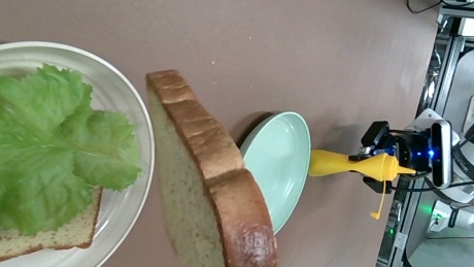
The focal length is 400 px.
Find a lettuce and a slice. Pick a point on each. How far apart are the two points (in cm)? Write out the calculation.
Lettuce: pixel (27, 148), depth ≈ 25.5 cm
Slice: pixel (217, 220), depth ≈ 12.8 cm
Gap in the image plane ≈ 14.2 cm
Depth gap = 25.5 − 12.8 = 12.7 cm
Distance = √(gap in the image plane² + depth gap²) = √(14.2² + 12.7²) = 19.1 cm
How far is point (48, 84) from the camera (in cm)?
24.9
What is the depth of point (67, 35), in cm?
29.8
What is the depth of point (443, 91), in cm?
192.9
